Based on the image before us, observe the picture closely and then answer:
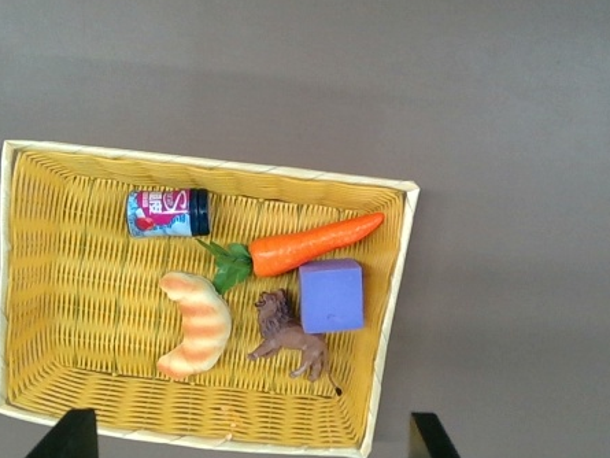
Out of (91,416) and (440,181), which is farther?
(440,181)

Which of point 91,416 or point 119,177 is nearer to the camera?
point 91,416

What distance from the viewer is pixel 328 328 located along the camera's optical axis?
1.723 feet

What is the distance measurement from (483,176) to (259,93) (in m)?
0.252

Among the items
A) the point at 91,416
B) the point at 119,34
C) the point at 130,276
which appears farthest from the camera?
the point at 130,276

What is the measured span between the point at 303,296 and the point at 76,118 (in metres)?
0.298

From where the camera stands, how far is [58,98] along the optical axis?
53.8 cm

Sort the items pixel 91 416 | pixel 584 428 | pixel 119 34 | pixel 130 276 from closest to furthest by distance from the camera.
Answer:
pixel 91 416 → pixel 119 34 → pixel 130 276 → pixel 584 428

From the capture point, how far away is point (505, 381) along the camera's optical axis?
1.990ft

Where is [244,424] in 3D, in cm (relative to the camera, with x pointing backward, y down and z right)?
(-55.0, 20.4, -6.3)

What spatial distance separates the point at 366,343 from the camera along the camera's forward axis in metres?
0.549

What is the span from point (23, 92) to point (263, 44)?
0.251 meters

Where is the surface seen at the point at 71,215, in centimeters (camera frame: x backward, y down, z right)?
(-55.4, -1.4, -24.6)

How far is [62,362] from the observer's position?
1.897 feet

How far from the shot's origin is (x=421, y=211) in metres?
0.573

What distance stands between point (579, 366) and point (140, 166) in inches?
20.78

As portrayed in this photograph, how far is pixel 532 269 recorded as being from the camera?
0.588 metres

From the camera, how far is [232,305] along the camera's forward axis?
57.3 cm

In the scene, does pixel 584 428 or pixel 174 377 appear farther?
pixel 584 428

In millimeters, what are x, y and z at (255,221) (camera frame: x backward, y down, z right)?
(-564, -8, -53)

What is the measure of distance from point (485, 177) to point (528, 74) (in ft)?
0.374

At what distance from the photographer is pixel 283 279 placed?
57.1cm

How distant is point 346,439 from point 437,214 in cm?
25.5
